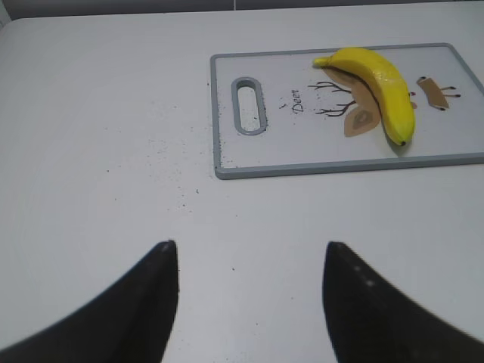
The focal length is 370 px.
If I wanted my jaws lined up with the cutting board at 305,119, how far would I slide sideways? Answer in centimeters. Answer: right 7.1
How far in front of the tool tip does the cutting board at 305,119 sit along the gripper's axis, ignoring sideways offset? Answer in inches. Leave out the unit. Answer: 13.9
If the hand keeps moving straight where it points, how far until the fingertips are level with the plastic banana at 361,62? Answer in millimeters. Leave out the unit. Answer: 402
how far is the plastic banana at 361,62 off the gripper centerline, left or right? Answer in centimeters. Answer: right 14.8
